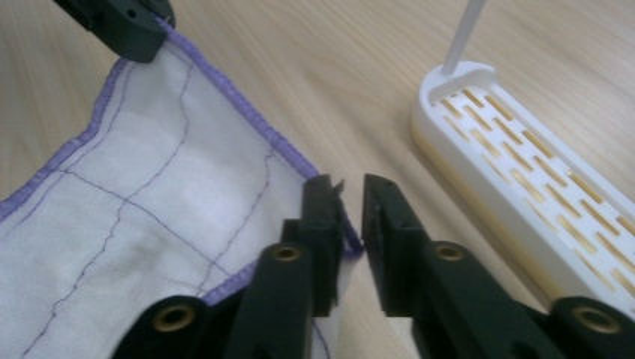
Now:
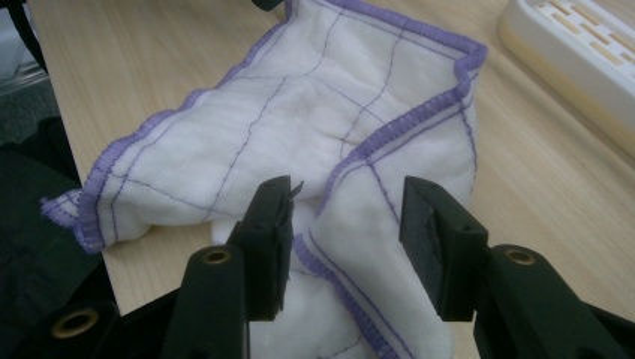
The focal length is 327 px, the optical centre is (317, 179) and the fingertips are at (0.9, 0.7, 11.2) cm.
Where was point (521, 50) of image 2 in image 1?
[429, 151]
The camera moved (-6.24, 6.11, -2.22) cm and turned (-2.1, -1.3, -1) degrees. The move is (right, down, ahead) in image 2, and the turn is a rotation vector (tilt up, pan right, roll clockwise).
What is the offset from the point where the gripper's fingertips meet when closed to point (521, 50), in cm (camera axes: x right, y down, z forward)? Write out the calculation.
In image 1: (429, 151)
Lens distortion: small
With the camera's turn undone = (429, 151) rotated by (2.1, 1.3, 1) degrees = (438, 141)
Parallax in y = 141 − 50 = 91 px
Pixels from centre = 141 − 179 = -38 px
Depth = (focal length × move down − pixels from centre × move ahead) / parallax = (327 × 6.11 − (-38) × (-2.22)) / 91 = (1997.97 − 84.36) / 91 = 1913.61 / 91 = 21.0 cm
Right of the camera ≈ 13.3 cm
Down from the camera ≈ -8.5 cm
From the fingertips = (right, down, depth) − fingertips = (13.3, -8.5, 21.0) − (0.9, 0.7, 11.2) = (12.4, -9.2, 9.8) cm
If I closed now, would that point be between the fingertips? no
